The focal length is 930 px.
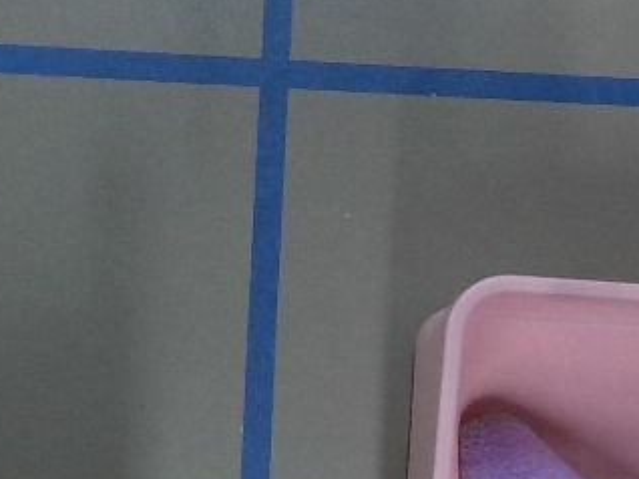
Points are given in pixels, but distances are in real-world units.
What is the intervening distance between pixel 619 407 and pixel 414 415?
7.3cm

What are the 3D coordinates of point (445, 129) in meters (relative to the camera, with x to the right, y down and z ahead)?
(0.044, -0.039, 0.329)

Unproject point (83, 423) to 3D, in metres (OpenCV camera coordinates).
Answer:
(-0.081, 0.063, 0.316)

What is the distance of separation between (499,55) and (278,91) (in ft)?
0.261

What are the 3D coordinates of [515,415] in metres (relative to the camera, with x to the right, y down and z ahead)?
(0.068, 0.061, 0.319)

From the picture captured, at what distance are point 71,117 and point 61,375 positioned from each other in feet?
0.290

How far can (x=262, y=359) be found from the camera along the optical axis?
1.051 feet

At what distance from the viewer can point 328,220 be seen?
325 mm

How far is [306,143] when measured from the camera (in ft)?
1.069

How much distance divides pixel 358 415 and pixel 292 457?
2.7 cm

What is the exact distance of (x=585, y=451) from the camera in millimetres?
320

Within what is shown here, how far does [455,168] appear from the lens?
0.328m

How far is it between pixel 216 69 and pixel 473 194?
100 mm

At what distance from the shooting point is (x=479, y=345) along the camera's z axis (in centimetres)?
31.8

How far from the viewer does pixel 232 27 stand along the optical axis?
0.327 m

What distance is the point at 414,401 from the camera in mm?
314

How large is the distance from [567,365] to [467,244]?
5.4cm

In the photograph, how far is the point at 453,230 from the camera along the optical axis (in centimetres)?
32.7
